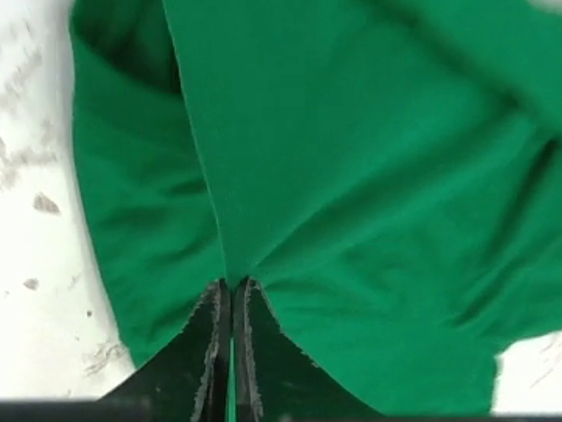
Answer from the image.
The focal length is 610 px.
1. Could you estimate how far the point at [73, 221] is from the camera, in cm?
24 cm
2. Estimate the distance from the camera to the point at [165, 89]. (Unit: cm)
23 cm
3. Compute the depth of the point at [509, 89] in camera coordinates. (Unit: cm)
29 cm
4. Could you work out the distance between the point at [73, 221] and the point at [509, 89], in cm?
20 cm
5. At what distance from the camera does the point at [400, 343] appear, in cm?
32 cm
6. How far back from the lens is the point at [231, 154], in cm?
25 cm
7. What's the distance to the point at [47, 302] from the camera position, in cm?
24 cm
